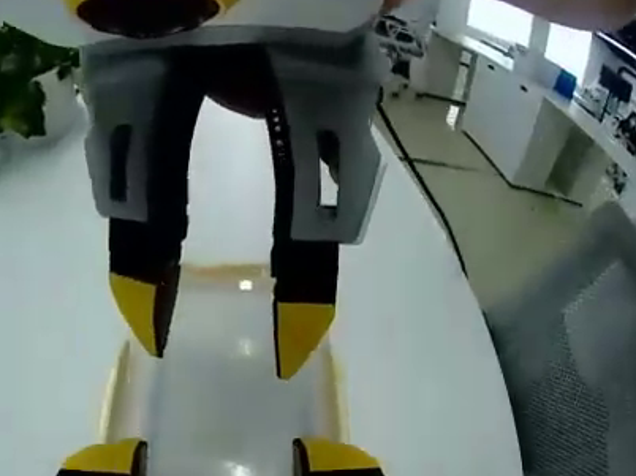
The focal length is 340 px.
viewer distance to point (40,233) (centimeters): 28.0
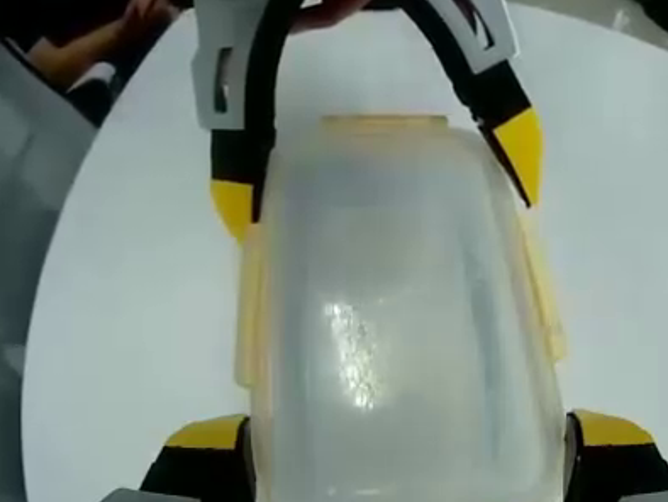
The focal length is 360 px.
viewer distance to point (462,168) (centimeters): 17.9
